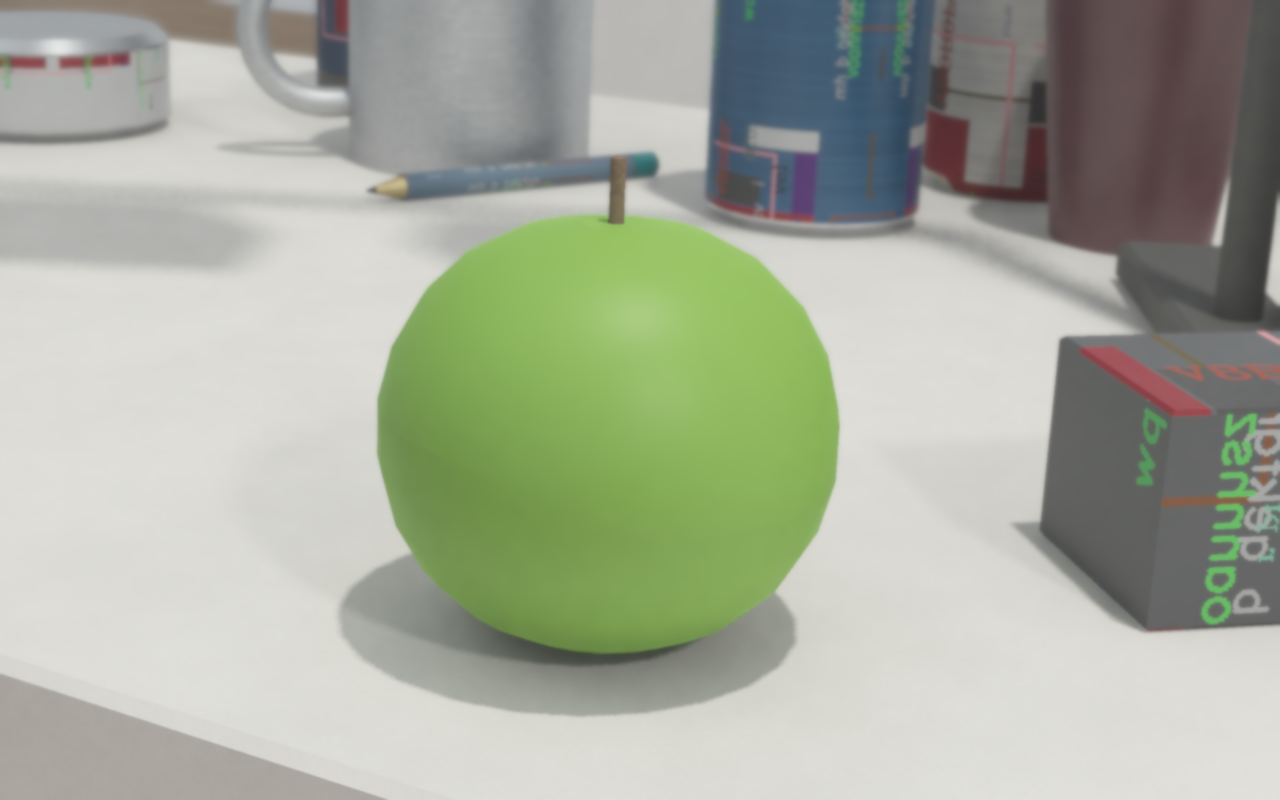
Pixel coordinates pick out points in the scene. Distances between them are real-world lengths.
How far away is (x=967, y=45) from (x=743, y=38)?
9.6 centimetres

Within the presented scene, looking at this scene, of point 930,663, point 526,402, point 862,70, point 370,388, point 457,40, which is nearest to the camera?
point 526,402

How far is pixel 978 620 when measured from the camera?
35.0cm

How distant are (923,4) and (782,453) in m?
0.334

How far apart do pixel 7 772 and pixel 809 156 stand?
1.132 ft

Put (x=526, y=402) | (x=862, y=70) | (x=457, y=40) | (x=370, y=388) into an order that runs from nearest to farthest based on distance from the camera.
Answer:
(x=526, y=402) < (x=370, y=388) < (x=862, y=70) < (x=457, y=40)

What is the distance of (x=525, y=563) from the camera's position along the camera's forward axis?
30.2 centimetres

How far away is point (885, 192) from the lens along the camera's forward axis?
0.618 metres

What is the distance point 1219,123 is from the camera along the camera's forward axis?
23.61 inches

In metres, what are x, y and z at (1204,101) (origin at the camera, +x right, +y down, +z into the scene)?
(0.160, -0.085, 0.594)

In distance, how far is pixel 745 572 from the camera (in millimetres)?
309

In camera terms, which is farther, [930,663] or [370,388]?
[370,388]

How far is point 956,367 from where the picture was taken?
0.494 m

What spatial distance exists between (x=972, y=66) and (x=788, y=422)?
39.0cm

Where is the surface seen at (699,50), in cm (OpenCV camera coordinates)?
(3.3, -19.3, 115.7)

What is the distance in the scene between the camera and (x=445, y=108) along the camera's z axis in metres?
0.670

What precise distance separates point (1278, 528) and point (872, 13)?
0.287 m

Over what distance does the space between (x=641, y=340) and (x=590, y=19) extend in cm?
41.3

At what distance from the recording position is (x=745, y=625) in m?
0.344

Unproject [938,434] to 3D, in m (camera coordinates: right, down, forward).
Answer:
(0.063, 0.007, 0.445)

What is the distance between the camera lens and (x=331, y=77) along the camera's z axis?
2.575 ft

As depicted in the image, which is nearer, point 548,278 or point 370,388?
point 548,278

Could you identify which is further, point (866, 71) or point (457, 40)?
point (457, 40)
